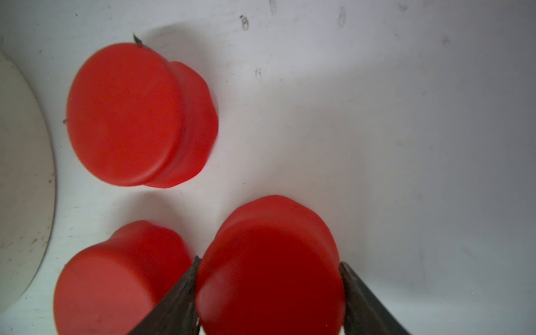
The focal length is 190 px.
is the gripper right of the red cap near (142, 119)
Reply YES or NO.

YES

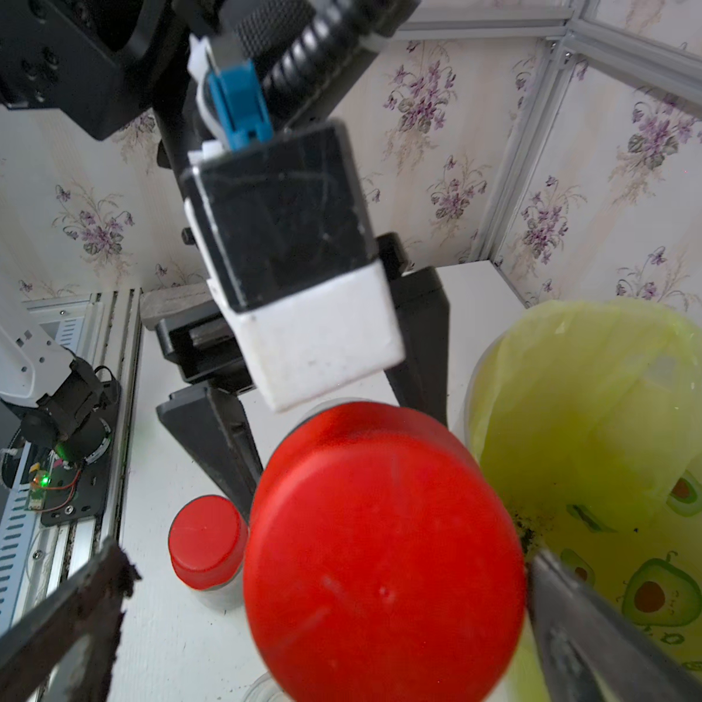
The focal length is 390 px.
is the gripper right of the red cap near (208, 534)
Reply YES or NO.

YES

